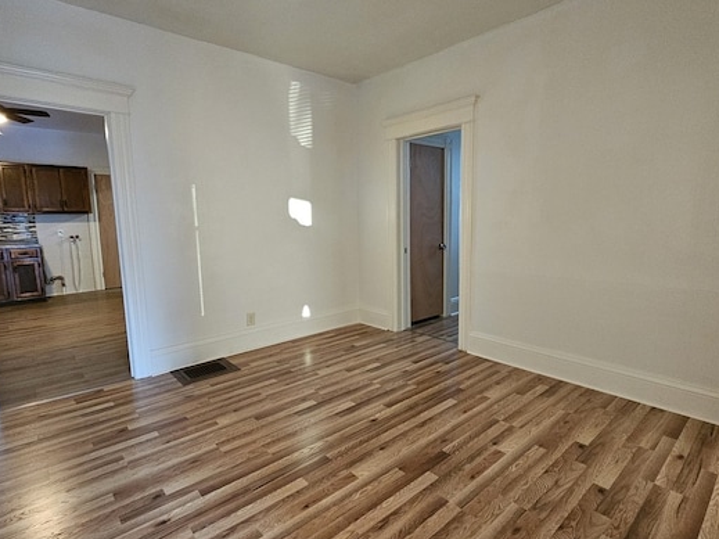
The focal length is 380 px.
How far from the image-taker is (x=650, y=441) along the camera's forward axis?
7.39ft

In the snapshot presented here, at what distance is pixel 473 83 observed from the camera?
3.38m

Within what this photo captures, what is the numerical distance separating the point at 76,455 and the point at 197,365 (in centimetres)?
132

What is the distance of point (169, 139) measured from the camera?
10.6ft

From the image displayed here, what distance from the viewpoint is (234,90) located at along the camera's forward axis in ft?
11.7

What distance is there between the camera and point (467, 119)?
11.3 ft

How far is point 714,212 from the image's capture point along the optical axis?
234 centimetres

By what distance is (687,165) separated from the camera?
2.40 m

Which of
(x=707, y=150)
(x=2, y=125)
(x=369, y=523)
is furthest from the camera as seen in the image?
(x=2, y=125)

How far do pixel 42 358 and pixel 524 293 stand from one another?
181 inches

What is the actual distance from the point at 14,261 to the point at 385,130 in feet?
20.5

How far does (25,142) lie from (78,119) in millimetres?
1372

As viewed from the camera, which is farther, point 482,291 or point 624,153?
point 482,291

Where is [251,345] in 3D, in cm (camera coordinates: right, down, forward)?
(-110, 77, 389)

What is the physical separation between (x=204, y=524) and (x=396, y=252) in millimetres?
3137

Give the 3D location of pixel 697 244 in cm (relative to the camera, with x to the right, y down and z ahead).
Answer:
(212, -16, 241)

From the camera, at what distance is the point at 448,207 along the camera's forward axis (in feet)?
16.1

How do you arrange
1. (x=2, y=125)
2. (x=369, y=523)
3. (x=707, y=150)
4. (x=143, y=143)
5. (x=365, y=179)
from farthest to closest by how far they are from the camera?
(x=2, y=125) > (x=365, y=179) > (x=143, y=143) > (x=707, y=150) > (x=369, y=523)

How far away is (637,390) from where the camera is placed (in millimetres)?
2717

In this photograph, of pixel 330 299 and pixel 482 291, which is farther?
pixel 330 299

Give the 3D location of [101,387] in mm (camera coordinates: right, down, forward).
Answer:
(-2088, 953, 3114)

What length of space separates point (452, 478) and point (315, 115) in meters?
3.64
